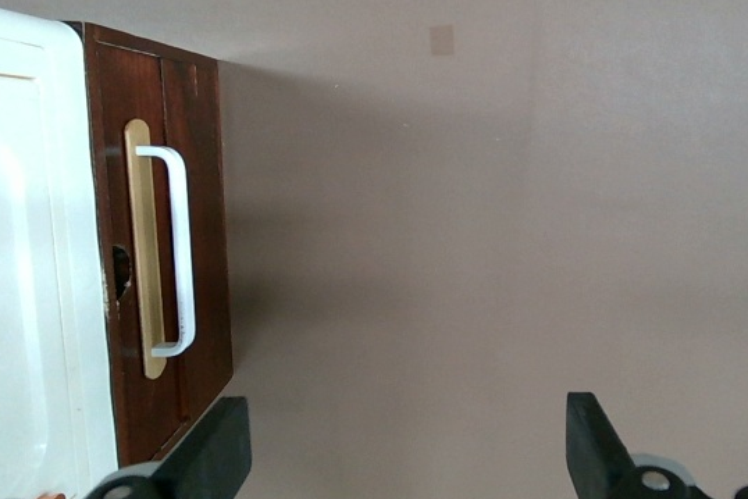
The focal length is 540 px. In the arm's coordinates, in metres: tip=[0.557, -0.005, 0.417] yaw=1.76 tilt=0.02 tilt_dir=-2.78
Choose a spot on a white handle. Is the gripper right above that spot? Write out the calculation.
White handle: at (180, 252)
Spot straight below the gripper: (432, 196)
Error right in the picture ≈ -0.196 m
Error up in the picture ≈ -0.023 m
Picture right, in the arm's axes = (cos(yaw), sin(yaw)) = (cos(1.76), sin(1.76)) = (-0.188, 0.982)
Picture up, in the arm's axes = (-sin(yaw), cos(yaw)) = (-0.982, -0.188)
Move = error right × picture right + error up × picture up = -0.196 × (-0.188, 0.982) + (-0.023) × (-0.982, -0.188) = (0.059, -0.188) m
New position = tip + move = (0.557, -0.005) + (0.059, -0.188) = (0.616, -0.193) m
Distance to move = √(0.059² + (-0.188)²) = 0.197 m
Lined up (within 0.02 m)? 0.197 ≥ 0.02, so no
